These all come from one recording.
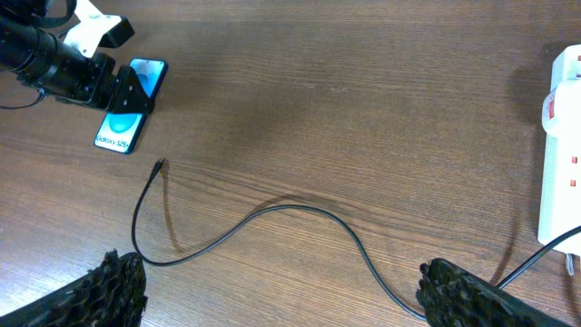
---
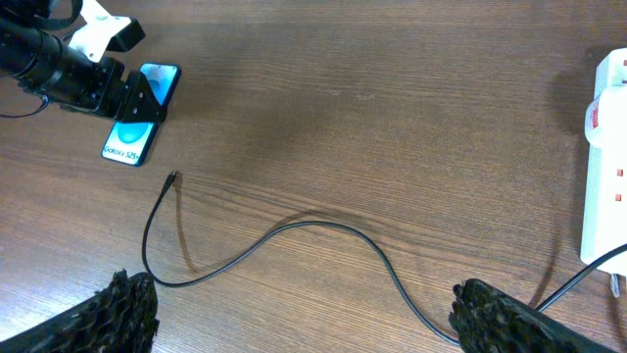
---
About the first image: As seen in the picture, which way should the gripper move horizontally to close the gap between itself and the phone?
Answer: left
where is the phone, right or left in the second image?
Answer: left
